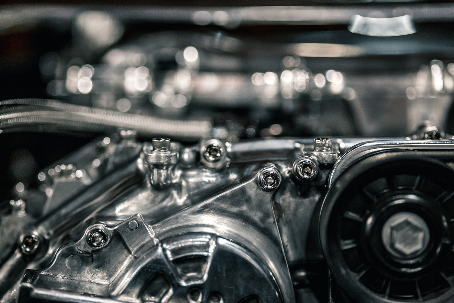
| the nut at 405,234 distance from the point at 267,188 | 7 cm. |
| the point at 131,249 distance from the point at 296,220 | 9 cm. |
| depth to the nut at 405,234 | 25 cm. |
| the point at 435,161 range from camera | 25 cm. |
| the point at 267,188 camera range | 27 cm. |
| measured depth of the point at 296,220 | 28 cm. |
